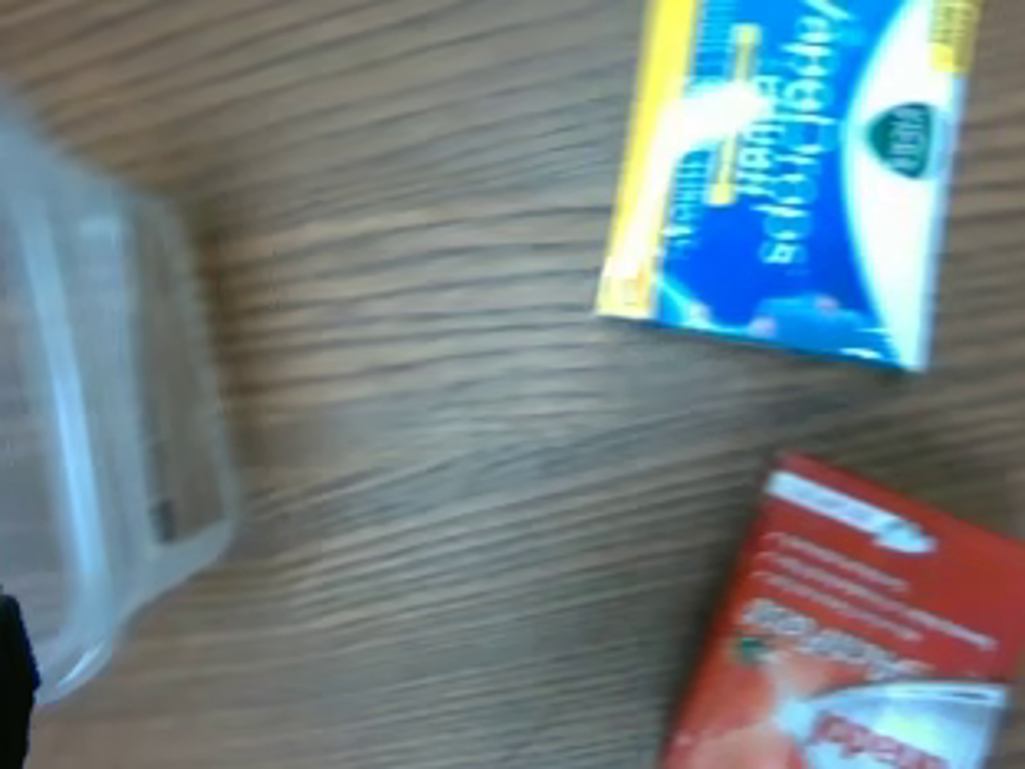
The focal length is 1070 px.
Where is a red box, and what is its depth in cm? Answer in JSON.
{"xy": [878, 612], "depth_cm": 25.5}
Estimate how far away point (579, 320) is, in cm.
30.0
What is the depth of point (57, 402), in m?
0.22
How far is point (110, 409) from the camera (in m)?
0.23
